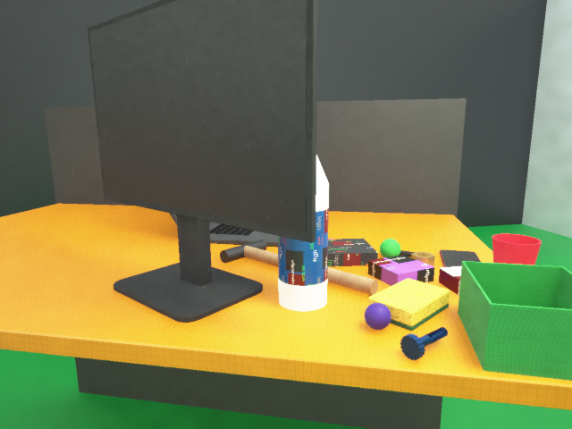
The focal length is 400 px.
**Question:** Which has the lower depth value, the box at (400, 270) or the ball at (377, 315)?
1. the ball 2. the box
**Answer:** 1. the ball

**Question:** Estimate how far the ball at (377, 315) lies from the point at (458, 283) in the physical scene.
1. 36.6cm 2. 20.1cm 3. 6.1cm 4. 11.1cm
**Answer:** 2. 20.1cm

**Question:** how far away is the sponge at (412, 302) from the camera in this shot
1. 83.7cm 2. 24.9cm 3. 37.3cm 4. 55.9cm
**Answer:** 4. 55.9cm

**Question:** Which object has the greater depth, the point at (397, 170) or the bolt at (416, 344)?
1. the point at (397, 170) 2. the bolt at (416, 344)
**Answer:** 1. the point at (397, 170)

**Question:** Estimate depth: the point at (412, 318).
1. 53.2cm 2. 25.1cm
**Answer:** 1. 53.2cm

